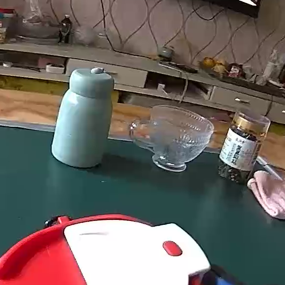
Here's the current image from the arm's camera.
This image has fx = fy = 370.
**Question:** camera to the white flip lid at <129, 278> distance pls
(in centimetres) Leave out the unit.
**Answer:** 12.1

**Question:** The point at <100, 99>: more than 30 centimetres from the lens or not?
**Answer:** Yes

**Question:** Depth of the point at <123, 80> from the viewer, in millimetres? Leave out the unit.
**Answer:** 2115

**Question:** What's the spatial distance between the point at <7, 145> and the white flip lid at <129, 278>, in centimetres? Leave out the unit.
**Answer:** 45.1

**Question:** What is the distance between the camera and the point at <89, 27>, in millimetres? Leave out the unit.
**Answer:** 2235

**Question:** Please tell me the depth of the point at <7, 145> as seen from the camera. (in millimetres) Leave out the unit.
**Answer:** 524

